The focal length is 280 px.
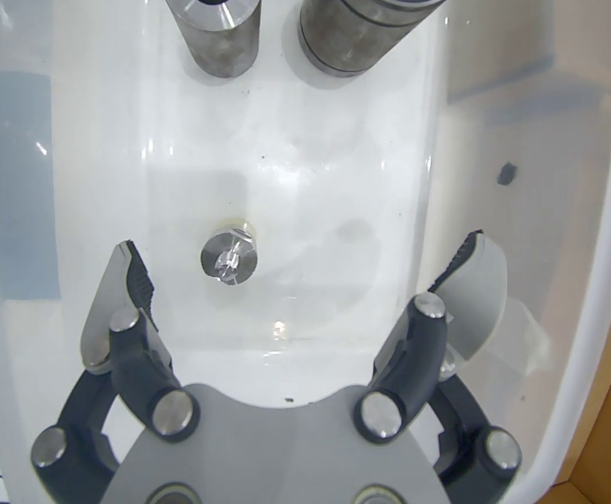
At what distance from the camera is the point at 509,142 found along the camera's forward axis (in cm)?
12.1

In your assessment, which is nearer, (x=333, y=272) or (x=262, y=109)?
(x=262, y=109)

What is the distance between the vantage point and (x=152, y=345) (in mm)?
79

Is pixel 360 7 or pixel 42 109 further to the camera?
pixel 42 109

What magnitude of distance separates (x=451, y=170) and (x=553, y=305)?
8.8 centimetres

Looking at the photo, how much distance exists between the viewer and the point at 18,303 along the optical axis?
154 mm

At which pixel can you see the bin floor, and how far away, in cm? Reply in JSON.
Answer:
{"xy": [333, 172], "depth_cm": 16.5}

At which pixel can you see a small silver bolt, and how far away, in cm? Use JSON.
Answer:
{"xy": [228, 260], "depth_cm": 11.7}

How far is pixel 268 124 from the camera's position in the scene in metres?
0.151

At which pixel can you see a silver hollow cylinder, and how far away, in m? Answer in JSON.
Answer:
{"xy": [213, 4], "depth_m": 0.097}

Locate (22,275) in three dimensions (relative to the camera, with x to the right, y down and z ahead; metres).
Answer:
(-0.168, 0.015, 0.150)

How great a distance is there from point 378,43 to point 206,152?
0.337ft

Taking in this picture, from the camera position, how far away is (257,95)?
0.478 feet

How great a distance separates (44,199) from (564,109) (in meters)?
0.251

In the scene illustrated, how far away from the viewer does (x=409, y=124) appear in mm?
164

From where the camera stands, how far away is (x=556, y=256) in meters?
0.105

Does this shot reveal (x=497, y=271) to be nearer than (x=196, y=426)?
No

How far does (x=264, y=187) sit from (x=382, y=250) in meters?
0.086

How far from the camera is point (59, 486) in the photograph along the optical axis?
0.059 metres

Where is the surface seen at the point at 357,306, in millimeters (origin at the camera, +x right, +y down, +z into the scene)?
(34, 37, 193)
